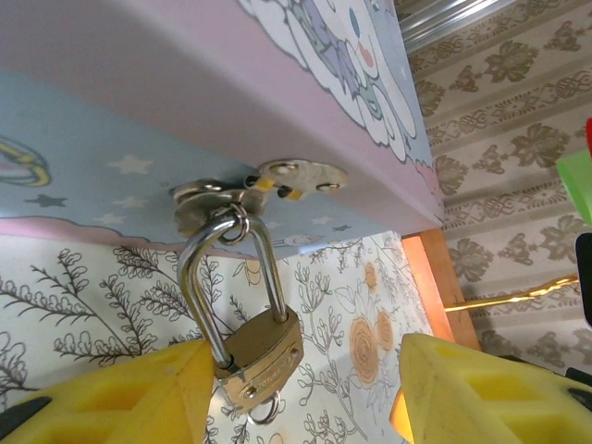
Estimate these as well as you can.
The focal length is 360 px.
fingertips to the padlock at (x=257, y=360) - 1.5 centimeters
